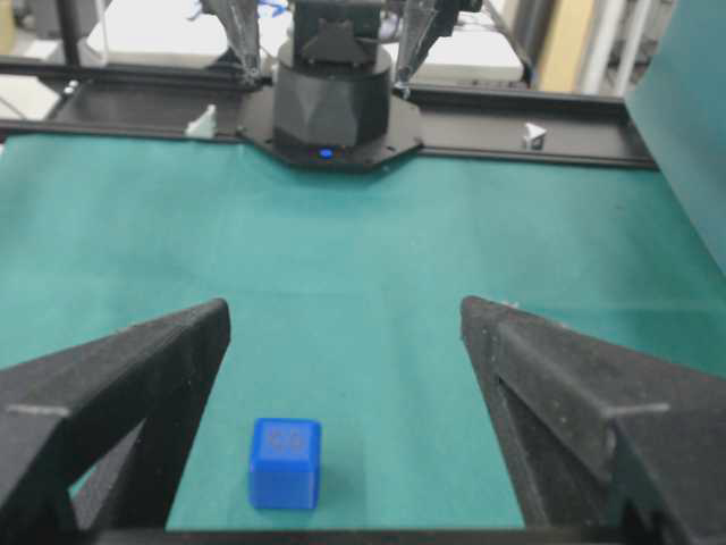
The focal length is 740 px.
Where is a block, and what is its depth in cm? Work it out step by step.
Pixel: (284, 462)
Edge pixels: (283, 509), (286, 418)
Apparent size = sqrt((286 - 283)^2 + (509 - 418)^2) = 91 px
Physical size: about 5.4 cm
Distance from the camera = focal length * physical size / apparent size = 740 * 5.4 / 91 = 43.9 cm
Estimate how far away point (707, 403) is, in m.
0.093
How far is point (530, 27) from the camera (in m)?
1.907
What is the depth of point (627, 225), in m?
0.714
